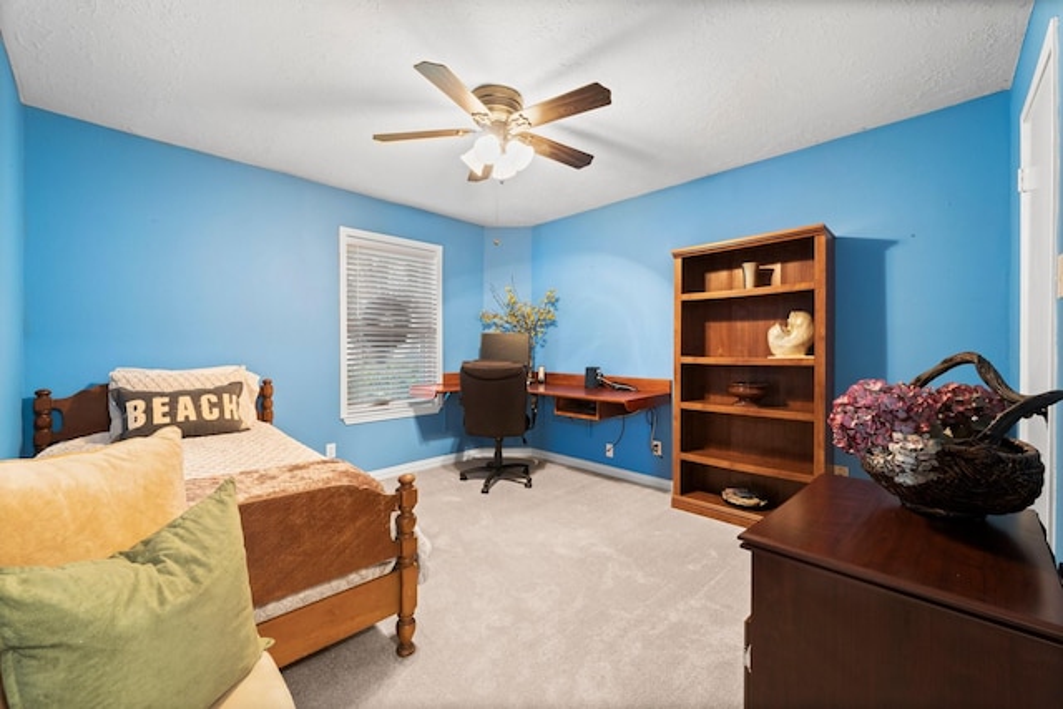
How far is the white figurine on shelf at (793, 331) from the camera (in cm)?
265.0
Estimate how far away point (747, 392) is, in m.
2.834
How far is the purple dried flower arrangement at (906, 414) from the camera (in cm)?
91.0
